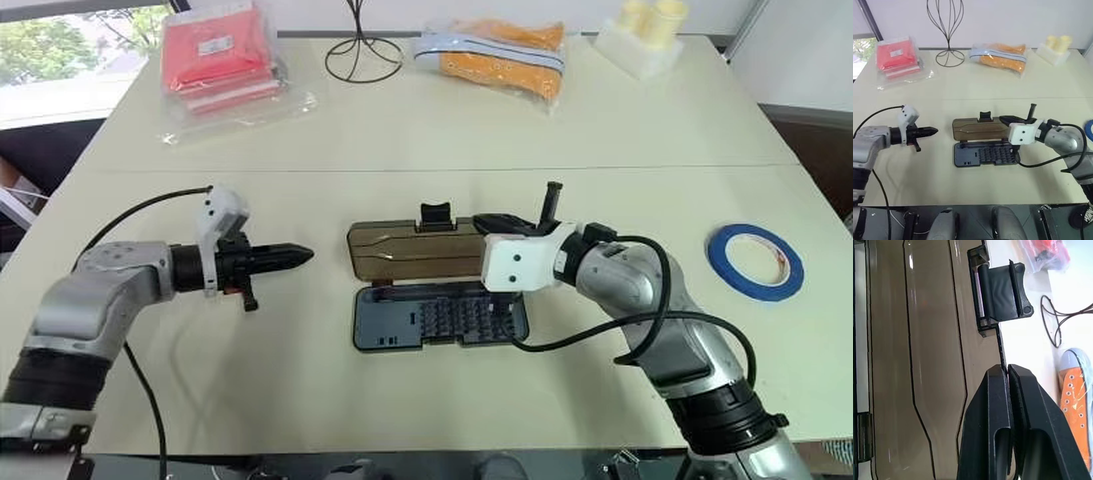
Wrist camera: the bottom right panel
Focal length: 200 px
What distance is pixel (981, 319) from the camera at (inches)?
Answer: 4.3in
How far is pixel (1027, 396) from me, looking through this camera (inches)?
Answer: 2.7in
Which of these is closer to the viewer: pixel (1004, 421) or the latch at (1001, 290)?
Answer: Pixel (1004, 421)
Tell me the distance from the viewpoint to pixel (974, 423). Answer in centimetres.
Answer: 6.4cm
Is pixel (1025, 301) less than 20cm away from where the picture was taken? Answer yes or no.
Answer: Yes
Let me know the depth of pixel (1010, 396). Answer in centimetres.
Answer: 7.8cm
